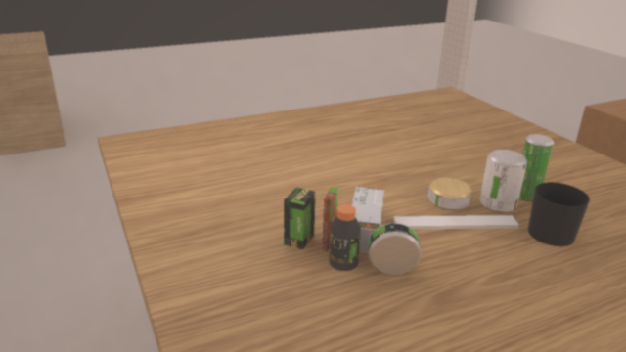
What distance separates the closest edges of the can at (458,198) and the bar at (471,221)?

3.0 cm.

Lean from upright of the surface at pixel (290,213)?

0 degrees.

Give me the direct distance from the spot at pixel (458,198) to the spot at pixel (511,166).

11.6 cm.

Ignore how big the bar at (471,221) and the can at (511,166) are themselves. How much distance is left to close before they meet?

1.9 cm.

